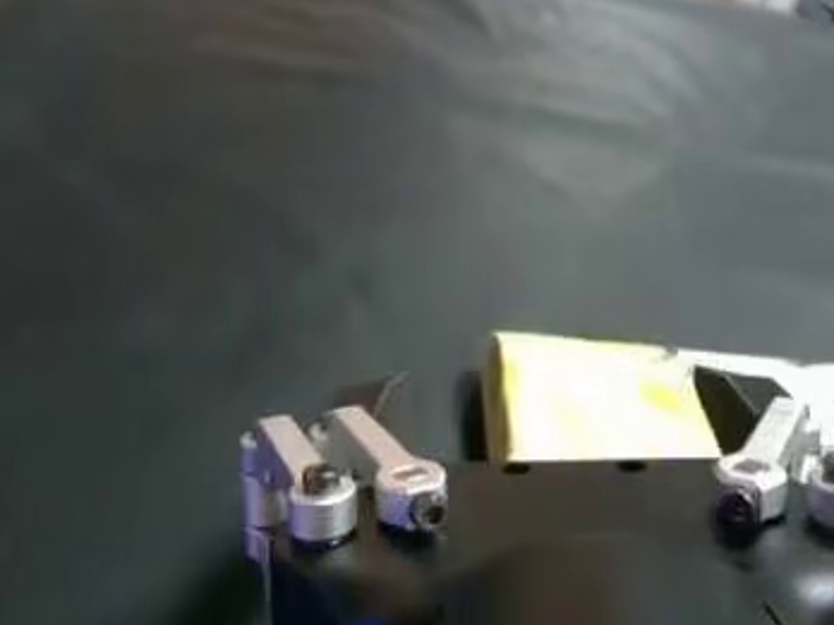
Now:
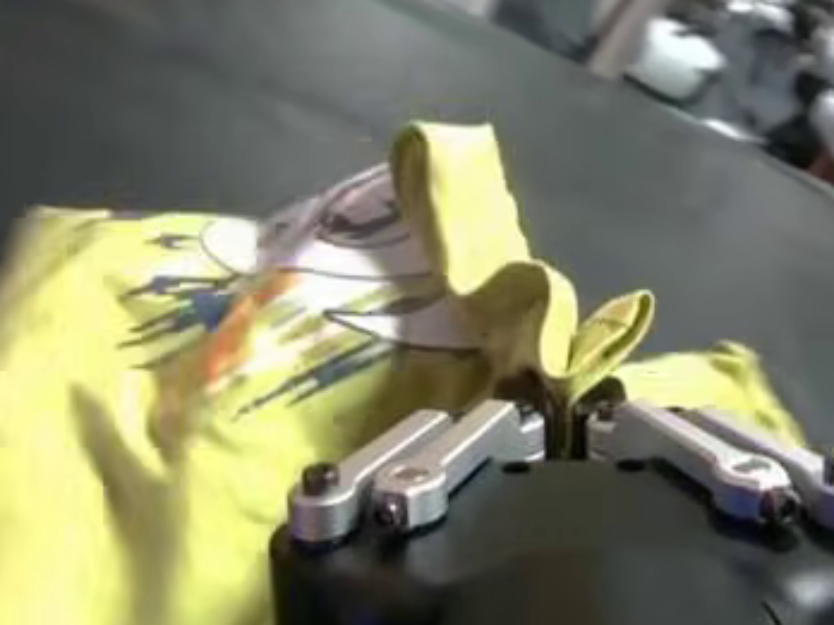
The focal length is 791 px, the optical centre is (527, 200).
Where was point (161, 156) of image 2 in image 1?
[750, 263]
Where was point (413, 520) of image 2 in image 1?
moved
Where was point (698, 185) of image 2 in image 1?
out of view
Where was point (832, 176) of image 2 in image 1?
out of view
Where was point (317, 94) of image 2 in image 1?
[821, 163]
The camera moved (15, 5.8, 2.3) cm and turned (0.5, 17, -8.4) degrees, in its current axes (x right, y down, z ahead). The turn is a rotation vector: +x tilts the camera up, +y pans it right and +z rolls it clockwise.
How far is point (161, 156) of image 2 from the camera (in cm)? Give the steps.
In image 1: (750, 263)
Lens distortion: small
Corrected for the turn = (750, 263) rotated by (-0.5, -17, 8.4) degrees = (499, 282)
Disparity in x = 499 − 161 = 338 px
Pixels from centre = 499 − 527 = -28 px
Depth = (focal length × move right − pixels from centre × move ahead) ÷ disparity = (791 × 15 − (-28) × 2.3) ÷ 338 = (11865 − (-64.4)) ÷ 338 = 11929.4 ÷ 338 = 35.3 cm
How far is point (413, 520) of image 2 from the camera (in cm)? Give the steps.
In image 1: it moved, so can't triangulate
Estimated depth ≈ 15.3 cm
